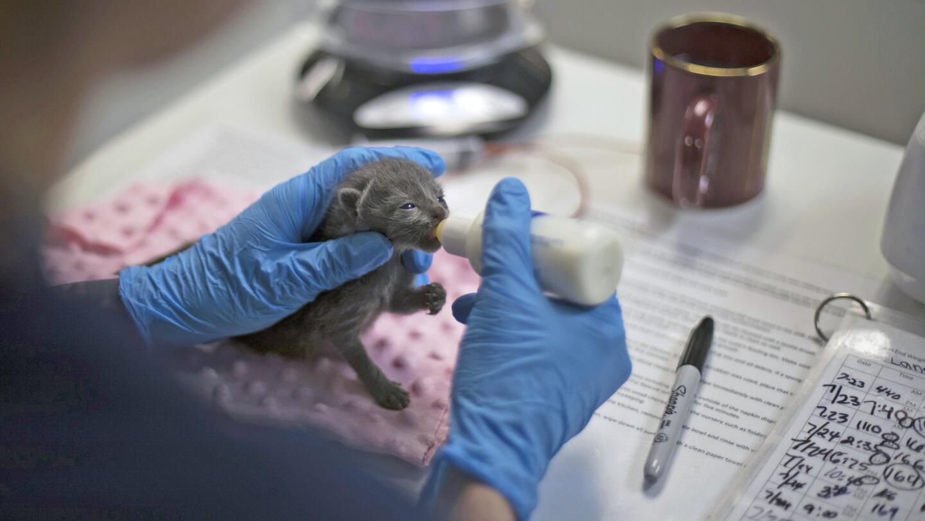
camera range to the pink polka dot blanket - 60.2 centimetres
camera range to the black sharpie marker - 58.1 centimetres
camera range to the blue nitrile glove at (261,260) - 57.0 centimetres
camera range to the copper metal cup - 67.8 centimetres
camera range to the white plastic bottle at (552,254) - 50.8 centimetres
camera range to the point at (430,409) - 58.8 centimetres
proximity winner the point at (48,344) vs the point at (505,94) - the point at (48,344)
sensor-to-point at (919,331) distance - 60.0 centimetres
